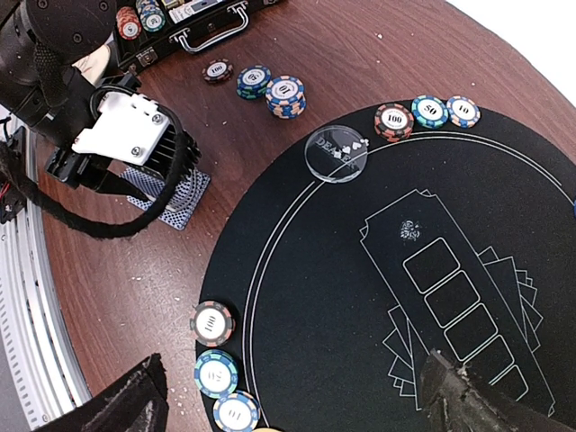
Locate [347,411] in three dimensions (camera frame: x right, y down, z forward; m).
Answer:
(0.046, 0.162, 0.211)

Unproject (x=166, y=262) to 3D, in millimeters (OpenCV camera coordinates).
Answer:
(-124, 48, 280)

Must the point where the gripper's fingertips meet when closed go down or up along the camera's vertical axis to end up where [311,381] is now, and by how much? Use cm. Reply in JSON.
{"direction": "down", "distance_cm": 8.3}

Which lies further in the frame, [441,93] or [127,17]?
[127,17]

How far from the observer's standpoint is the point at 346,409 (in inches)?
8.34

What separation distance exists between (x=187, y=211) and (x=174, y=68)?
0.230m

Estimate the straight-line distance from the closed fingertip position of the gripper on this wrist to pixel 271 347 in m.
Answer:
0.159

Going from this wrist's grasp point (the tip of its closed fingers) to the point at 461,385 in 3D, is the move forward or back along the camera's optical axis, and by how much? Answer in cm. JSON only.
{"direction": "back", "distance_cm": 2.4}

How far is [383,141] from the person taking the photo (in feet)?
0.953

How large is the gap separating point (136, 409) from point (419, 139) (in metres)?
0.309

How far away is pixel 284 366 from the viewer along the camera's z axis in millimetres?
232

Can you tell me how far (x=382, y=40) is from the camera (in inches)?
13.69

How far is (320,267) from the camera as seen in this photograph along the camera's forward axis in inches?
10.12

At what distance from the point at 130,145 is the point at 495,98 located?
0.383m

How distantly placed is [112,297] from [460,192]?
0.365 metres

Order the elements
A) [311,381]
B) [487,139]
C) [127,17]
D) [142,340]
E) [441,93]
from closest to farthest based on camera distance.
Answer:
[311,381]
[142,340]
[487,139]
[441,93]
[127,17]

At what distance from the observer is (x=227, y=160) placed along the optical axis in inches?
12.23

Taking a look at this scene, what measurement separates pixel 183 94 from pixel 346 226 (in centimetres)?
26.7

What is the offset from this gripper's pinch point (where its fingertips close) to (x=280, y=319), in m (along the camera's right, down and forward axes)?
(-0.012, 0.034, 0.154)

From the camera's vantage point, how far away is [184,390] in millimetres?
235

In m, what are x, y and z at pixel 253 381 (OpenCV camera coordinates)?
(-0.033, 0.141, 0.230)

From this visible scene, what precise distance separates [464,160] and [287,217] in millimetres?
187

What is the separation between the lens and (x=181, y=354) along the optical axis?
0.811ft

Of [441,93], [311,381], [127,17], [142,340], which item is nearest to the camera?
[311,381]

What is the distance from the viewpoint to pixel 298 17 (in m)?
0.385

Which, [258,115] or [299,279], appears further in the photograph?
[258,115]
